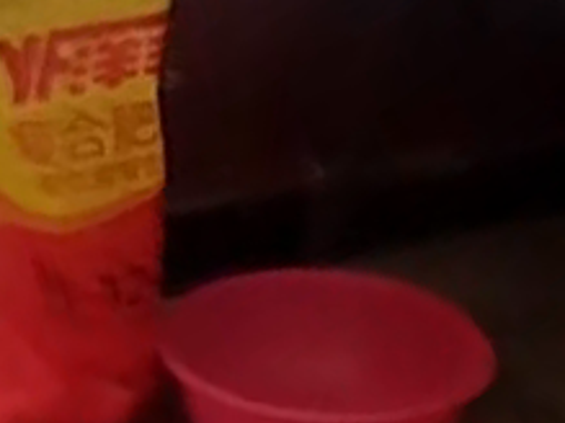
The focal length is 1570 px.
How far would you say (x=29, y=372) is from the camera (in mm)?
1567

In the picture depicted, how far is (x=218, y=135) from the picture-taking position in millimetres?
2237

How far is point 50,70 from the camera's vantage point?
1.487 metres

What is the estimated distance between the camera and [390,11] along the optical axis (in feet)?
6.754

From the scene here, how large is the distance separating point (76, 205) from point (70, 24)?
0.171m

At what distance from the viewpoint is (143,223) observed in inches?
62.37

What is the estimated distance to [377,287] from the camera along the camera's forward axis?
166.9 centimetres

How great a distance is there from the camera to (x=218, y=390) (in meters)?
1.637

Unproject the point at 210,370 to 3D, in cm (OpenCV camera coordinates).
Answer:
(-7.5, 16.5, 163.7)

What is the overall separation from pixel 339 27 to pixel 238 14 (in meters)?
0.143

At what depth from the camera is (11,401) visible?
5.194 feet

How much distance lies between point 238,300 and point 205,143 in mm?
631

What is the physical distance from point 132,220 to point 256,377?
0.216 m

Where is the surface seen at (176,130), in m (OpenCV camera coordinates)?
(-0.150, -0.116, 2.259)

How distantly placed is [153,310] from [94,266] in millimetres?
95

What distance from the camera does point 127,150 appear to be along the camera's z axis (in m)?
1.539

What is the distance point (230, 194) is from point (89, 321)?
721mm

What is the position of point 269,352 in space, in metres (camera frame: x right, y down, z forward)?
(-0.013, 0.148, 1.648)
